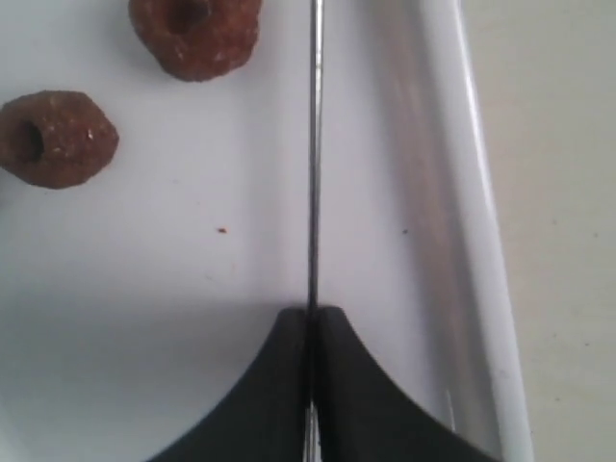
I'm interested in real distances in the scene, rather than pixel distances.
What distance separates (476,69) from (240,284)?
3.02 inches

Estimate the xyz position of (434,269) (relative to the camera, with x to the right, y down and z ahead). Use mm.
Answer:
(30, 13, 110)

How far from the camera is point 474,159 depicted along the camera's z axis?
0.10 meters

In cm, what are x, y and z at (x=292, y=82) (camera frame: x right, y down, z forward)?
(-0.3, -2.9, 10.5)

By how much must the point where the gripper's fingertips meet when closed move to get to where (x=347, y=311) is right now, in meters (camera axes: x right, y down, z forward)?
(0.009, -0.009, 0.001)

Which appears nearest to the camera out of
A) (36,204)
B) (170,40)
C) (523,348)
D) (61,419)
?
(170,40)

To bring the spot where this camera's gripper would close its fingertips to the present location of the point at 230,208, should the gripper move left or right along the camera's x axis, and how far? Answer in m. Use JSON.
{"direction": "left", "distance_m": 0.021}

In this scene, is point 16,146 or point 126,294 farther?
point 126,294

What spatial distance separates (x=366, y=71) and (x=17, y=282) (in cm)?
12.1

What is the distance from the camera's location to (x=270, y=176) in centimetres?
11.3

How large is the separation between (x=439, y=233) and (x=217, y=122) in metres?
0.06

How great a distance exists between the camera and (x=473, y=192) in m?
0.10

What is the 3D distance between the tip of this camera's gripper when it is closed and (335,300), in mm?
13

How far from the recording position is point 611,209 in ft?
0.32

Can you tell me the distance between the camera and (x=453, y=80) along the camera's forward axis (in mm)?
93

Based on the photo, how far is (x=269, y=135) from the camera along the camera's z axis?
110 millimetres

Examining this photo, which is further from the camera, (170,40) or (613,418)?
(613,418)

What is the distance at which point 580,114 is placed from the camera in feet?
0.31

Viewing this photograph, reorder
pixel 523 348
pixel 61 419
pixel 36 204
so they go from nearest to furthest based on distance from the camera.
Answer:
1. pixel 523 348
2. pixel 36 204
3. pixel 61 419

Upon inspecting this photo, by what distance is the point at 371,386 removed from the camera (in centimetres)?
8.1

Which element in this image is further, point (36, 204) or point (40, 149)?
point (36, 204)

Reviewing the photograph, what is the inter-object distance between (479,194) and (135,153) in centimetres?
8.3

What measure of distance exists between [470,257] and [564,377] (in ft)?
0.13

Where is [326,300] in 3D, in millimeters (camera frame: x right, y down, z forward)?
(5, 23, 121)

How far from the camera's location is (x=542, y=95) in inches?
3.72

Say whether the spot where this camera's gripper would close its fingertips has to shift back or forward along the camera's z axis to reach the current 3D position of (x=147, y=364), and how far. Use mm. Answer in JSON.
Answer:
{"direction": "forward", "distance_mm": 24}
